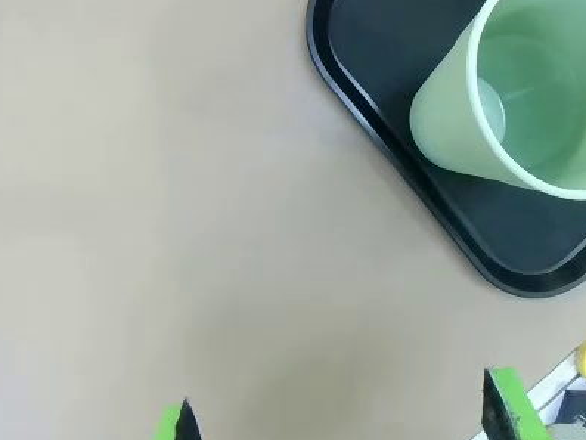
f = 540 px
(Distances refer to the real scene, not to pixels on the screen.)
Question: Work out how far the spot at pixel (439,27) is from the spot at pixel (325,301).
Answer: 17.6 centimeters

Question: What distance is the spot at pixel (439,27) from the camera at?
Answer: 29.2 centimeters

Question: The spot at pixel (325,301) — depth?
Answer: 31.6 centimeters

